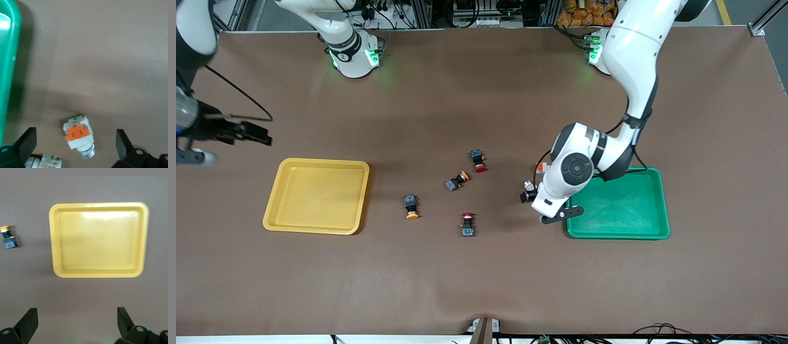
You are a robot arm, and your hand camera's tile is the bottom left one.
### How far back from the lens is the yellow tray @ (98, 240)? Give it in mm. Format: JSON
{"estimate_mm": 498}

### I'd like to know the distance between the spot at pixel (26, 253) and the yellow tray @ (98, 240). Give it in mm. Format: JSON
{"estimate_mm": 281}

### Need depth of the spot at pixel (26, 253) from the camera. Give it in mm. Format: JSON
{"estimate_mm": 530}

